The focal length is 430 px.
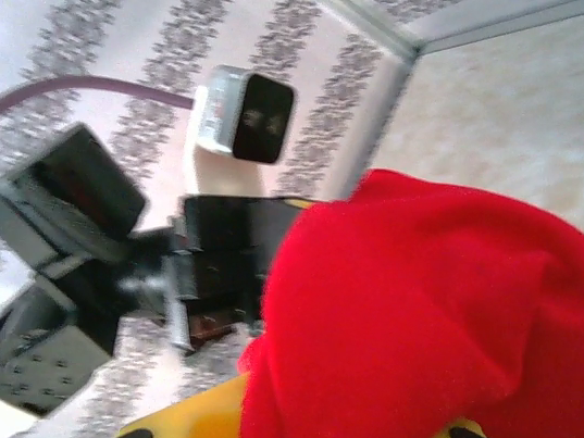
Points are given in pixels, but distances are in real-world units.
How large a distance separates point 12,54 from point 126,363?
49.4 centimetres

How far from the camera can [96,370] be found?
0.251 m

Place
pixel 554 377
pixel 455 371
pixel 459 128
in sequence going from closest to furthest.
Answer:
pixel 455 371 < pixel 554 377 < pixel 459 128

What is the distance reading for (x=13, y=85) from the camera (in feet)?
1.909

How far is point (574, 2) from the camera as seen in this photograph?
0.464 meters

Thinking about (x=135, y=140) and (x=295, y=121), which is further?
(x=295, y=121)

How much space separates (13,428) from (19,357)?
64mm

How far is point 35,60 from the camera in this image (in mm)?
585

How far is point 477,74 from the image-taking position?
0.558m

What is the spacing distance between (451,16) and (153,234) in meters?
0.585

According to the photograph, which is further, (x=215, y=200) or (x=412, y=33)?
(x=412, y=33)

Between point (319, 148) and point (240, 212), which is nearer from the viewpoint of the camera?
point (240, 212)

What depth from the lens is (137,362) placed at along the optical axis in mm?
718

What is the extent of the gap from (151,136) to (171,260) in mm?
518

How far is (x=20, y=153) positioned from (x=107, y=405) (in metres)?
0.427

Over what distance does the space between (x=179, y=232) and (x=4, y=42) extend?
559 millimetres

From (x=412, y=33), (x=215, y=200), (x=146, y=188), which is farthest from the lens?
(x=412, y=33)

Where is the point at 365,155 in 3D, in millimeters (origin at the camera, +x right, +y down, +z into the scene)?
(129, -110, 747)

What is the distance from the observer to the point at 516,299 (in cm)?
9.0

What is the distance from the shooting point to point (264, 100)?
0.208 metres

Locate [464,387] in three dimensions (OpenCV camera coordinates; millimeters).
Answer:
(31, 30, 76)

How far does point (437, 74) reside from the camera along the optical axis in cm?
63.9

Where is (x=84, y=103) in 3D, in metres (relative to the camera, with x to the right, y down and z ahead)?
(-0.301, -0.167, 0.617)
